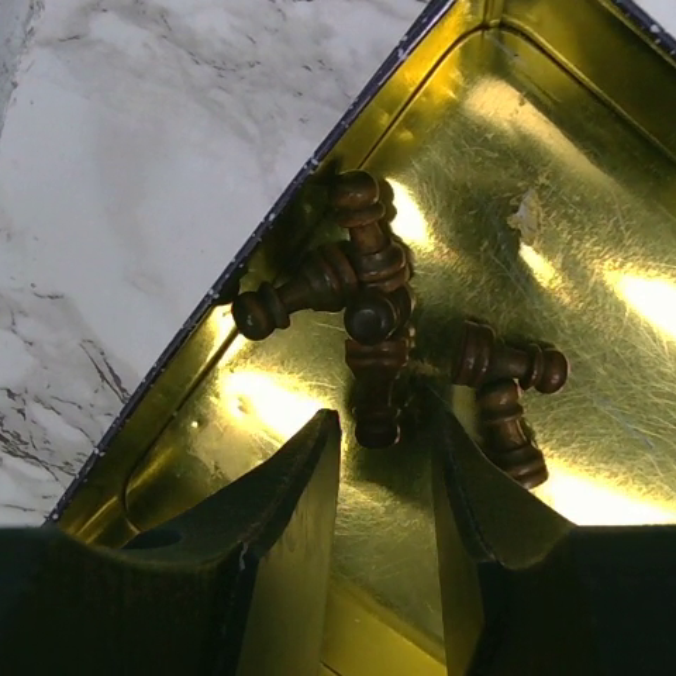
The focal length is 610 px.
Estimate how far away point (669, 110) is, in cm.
12.4
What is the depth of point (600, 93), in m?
0.143
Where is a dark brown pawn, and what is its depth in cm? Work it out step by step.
Position in the image: (318, 289)
Edges: (237, 325), (352, 267)
Size in pixels = sqrt((352 - 237)**2 + (325 - 267)**2) = 129 px
Actual size ~ 2.8 cm
Depth = focal length * actual size / size in pixels = 610 * 2.8 / 129 = 13.2 cm
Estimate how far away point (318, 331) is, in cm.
16.1
